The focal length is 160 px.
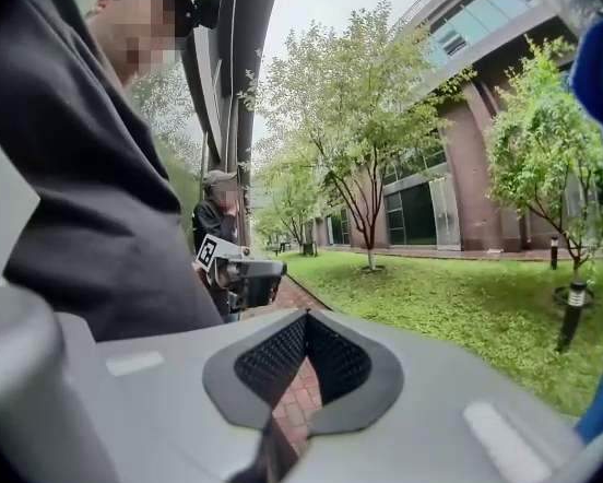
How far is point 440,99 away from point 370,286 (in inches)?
138.47

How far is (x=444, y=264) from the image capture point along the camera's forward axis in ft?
9.96

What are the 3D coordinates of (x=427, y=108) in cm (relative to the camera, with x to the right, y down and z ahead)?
(210.9, -220.8, 182.9)

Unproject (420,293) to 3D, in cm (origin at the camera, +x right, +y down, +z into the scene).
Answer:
(177.9, 81.1, 211.6)

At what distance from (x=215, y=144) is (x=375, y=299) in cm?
337.2

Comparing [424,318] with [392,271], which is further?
[392,271]

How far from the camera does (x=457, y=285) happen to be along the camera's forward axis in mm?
1929

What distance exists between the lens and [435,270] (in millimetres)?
2856

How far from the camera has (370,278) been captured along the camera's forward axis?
3329 millimetres

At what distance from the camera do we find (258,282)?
11.13 inches

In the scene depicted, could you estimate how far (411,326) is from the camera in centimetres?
144.7

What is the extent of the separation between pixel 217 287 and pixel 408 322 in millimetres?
1974

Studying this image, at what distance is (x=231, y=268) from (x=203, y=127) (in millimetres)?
2244

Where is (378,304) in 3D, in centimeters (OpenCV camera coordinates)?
(108.3, 90.5, 214.2)

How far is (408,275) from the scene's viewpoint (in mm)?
2958

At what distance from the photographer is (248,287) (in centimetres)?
29.1

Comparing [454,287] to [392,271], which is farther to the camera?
[392,271]

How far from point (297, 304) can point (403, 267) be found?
8.926 feet

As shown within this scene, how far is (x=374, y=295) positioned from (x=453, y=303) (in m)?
1.17

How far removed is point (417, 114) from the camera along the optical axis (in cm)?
193.3
